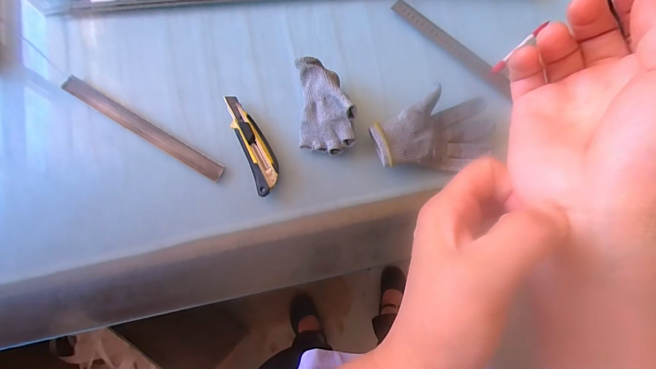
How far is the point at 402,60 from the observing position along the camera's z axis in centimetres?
57.1

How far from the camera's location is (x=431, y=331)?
0.503 feet

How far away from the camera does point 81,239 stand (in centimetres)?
50.8

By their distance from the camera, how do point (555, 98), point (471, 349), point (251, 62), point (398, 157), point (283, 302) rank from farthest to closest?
point (283, 302) → point (251, 62) → point (398, 157) → point (555, 98) → point (471, 349)

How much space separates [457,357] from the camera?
14.5cm

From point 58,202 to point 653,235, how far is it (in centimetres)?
67.3

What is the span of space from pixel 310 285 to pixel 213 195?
868 mm

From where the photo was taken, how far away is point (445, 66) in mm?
556

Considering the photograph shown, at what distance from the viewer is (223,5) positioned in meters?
0.596

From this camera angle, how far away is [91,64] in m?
0.583

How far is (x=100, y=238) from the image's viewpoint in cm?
51.8

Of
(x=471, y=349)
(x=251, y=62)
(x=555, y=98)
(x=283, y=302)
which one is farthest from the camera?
(x=283, y=302)

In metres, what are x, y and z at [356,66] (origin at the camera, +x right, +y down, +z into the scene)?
(0.049, -0.198, 0.566)

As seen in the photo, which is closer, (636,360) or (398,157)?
(636,360)

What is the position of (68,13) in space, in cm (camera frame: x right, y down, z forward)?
(-46.3, -30.5, 59.9)

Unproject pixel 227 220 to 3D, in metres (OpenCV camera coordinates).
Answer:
(-0.155, 0.056, 0.518)

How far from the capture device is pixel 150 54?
59.4 cm

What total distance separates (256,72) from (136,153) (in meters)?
0.234

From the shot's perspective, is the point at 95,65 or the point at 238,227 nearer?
the point at 238,227

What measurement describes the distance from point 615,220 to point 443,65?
0.481m

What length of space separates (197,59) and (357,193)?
363 mm

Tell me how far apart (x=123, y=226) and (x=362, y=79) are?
1.464 feet

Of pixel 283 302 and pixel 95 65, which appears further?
pixel 283 302
